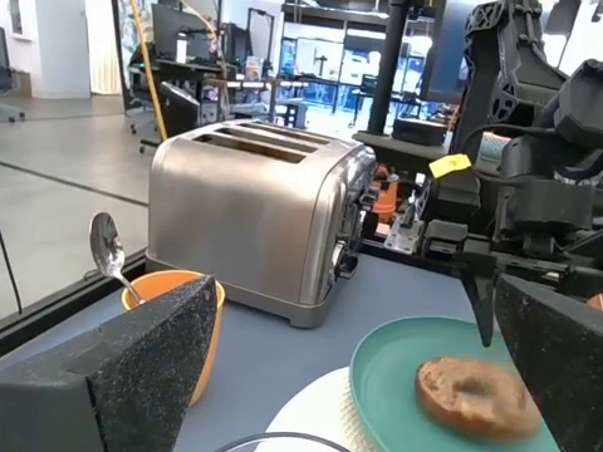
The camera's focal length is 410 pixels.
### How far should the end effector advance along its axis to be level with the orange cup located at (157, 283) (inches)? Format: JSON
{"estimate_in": 8.8}

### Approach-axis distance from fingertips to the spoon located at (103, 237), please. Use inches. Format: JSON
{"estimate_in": 7.5}

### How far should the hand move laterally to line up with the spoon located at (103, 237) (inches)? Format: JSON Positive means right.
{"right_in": -7.1}

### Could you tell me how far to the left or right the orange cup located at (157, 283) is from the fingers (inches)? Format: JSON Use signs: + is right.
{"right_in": -6.2}

